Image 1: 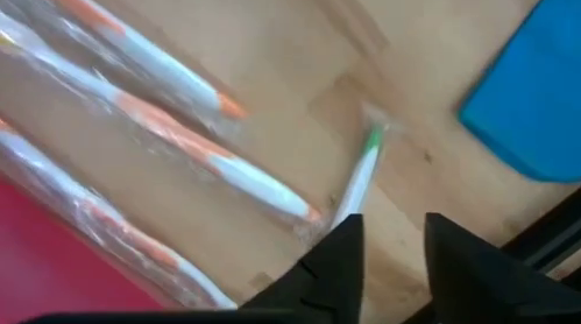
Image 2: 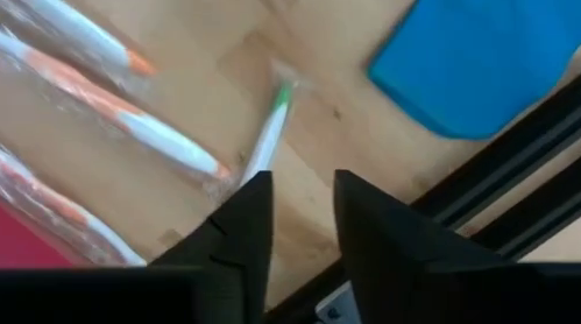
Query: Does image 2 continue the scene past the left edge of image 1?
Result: no
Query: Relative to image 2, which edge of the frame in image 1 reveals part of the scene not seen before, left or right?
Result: left
